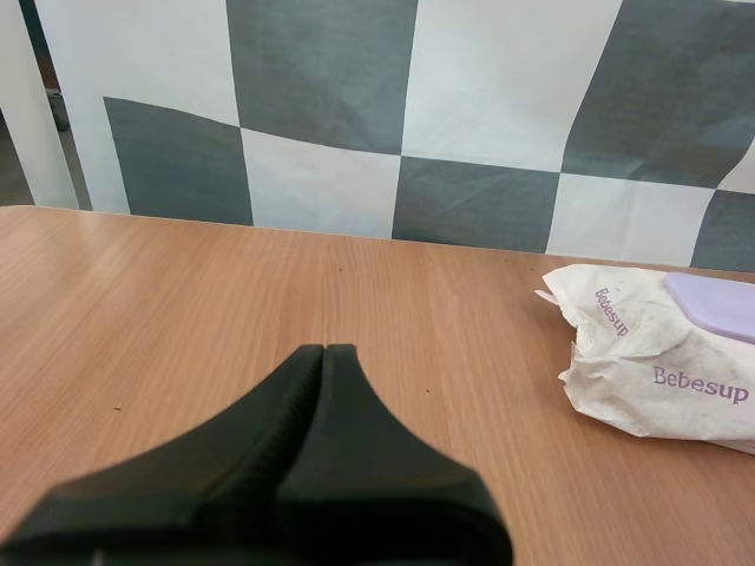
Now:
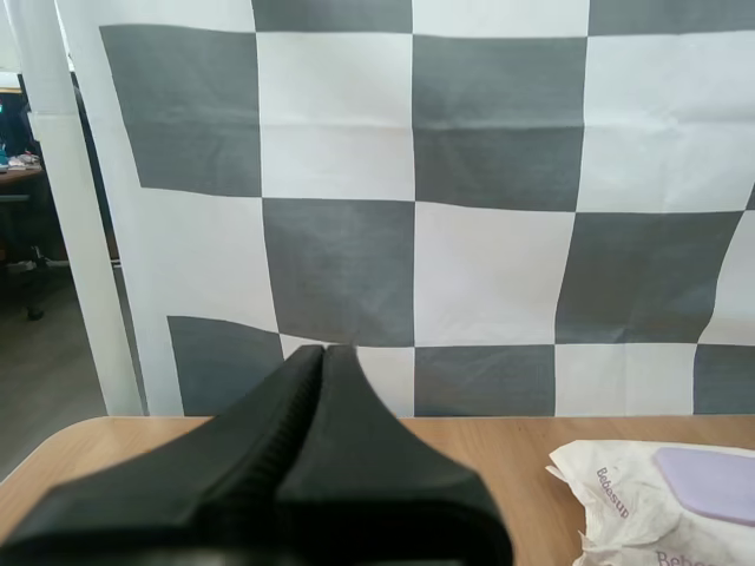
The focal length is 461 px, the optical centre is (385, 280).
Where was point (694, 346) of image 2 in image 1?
[711, 191]
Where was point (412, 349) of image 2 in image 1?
[397, 158]
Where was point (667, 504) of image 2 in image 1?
[675, 320]
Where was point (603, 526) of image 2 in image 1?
[594, 345]
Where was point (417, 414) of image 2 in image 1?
[394, 236]
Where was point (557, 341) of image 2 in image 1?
[564, 169]
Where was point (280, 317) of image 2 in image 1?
[241, 107]
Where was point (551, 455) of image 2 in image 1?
[544, 278]
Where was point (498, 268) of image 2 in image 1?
[513, 65]
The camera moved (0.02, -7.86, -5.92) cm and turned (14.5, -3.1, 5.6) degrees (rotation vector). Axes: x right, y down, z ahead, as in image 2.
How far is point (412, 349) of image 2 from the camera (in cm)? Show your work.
In image 1: (397, 158)
Lens distortion: small
Corrected for the turn = (397, 158) rotated by (-14.5, 3.1, -5.6) degrees = (415, 275)
Parallax in y = 275 - 349 = -74 px
Pixels from centre = 275 - 280 = -5 px
Depth = (focal length × move down - pixels from centre × move ahead) / parallax = (461 × (-7.86) - (-5) × (-5.92)) / (-74) = (-3623.46 - 29.6) / (-74) = -3653.06 / (-74) = 49.4 cm
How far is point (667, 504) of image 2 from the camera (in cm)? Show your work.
In image 1: (675, 320)
Lens distortion: small
Corrected for the turn = (675, 320) rotated by (-14.5, 3.1, -5.6) degrees = (735, 413)
Parallax in y = 413 - 504 = -91 px
Pixels from centre = 413 - 280 = 133 px
Depth = (focal length × move down - pixels from centre × move ahead) / parallax = (461 × (-7.86) - 133 × (-5.92)) / (-91) = (-3623.46 - (-787.36)) / (-91) = -2836.1 / (-91) = 31.2 cm
